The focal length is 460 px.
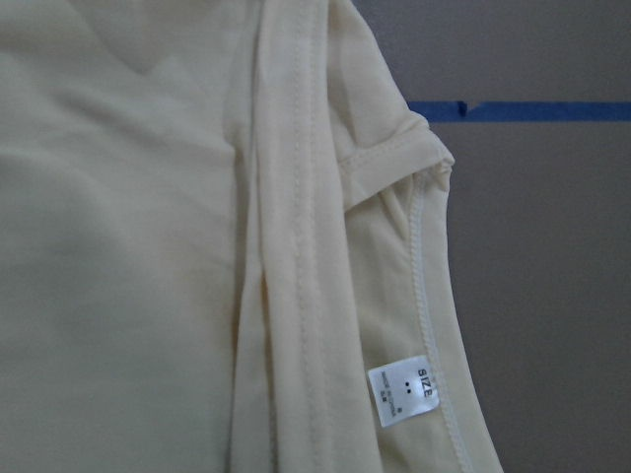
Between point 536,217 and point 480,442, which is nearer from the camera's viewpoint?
point 480,442

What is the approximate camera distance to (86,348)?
151 millimetres

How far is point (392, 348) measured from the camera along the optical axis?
6.67 inches

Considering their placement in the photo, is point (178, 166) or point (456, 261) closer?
point (178, 166)

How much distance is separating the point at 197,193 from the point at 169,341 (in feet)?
0.176

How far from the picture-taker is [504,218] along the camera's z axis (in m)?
0.199

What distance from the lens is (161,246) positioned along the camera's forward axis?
0.161 meters

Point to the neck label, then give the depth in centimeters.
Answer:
(403, 393), 16.7 centimeters

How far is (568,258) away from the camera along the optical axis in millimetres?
201

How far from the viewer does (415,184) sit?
0.633 feet

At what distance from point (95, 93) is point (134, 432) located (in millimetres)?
124

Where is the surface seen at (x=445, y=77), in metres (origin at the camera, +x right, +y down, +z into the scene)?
(0.058, -0.072, 0.208)

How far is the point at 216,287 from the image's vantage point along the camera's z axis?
0.162 m

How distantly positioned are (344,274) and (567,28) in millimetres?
176

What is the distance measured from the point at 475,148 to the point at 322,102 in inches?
2.88

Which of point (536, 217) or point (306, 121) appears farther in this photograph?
point (536, 217)

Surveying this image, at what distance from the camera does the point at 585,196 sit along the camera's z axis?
8.26 inches

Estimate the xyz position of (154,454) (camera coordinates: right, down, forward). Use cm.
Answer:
(-5.3, 7.1, 14.7)
